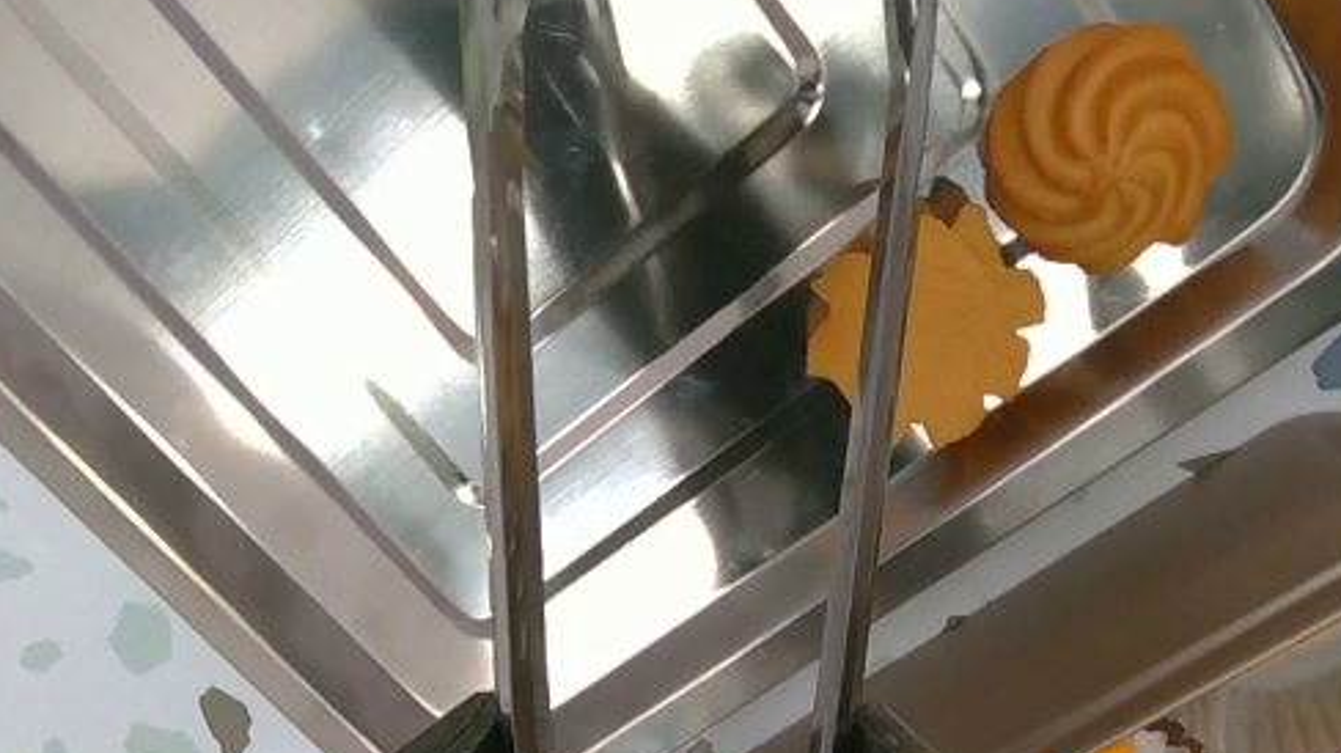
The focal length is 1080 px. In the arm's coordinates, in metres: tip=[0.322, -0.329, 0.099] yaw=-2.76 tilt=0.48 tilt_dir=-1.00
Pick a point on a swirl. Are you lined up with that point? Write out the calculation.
Swirl: pixel (1108, 141)
Where the gripper would land: (731, 511)
Gap right in the image: about 0.064 m
Gap up in the image: about 0.074 m
Image right, in the arm's axes = (cos(yaw), sin(yaw)) = (cos(-2.76), sin(-2.76)) = (-0.928, -0.372)
Image up, in the arm's axes = (-sin(yaw), cos(yaw)) = (0.372, -0.928)
Move = gap right * image right + gap up * image up = 0.064 * (-0.928, -0.372) + 0.074 * (0.372, -0.928) = (-0.032, -0.092) m
Goal = tip + move = (0.322, -0.329) + (-0.032, -0.092) = (0.290, -0.421) m
Distance to move = sqrt((-0.032)^2 + (-0.092)^2) = 0.097 m
Lined up (within 0.02 m)? 0.097 >= 0.02, so no
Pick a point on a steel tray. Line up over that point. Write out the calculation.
Steel tray: pixel (155, 169)
Where the gripper would land: (731, 511)
Gap right in the image: about -0.112 m
Gap up in the image: about 0.068 m
Image right, in the arm's axes = (cos(yaw), sin(yaw)) = (cos(-2.76), sin(-2.76)) = (-0.928, -0.372)
Image up, in the arm's axes = (-sin(yaw), cos(yaw)) = (0.372, -0.928)
Move = gap right * image right + gap up * image up = -0.112 * (-0.928, -0.372) + 0.068 * (0.372, -0.928) = (0.129, -0.021) m
Goal = tip + move = (0.322, -0.329) + (0.129, -0.021) = (0.451, -0.350) m
Distance to move = sqrt(0.129^2 + (-0.021)^2) = 0.131 m
Lined up before the move (within 0.02 m)? 0.131 >= 0.02, so no
